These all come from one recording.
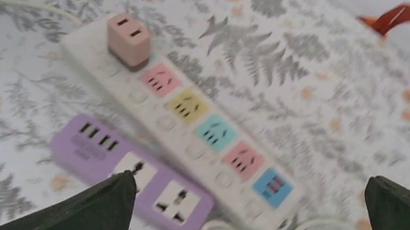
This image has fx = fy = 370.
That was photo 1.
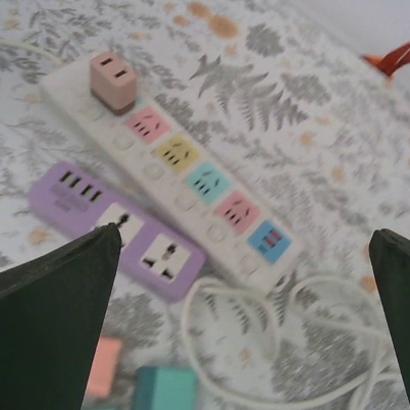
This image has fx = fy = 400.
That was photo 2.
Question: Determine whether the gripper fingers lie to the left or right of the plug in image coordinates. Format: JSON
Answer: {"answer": "right"}

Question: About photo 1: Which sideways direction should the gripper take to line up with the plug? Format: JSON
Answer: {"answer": "left"}

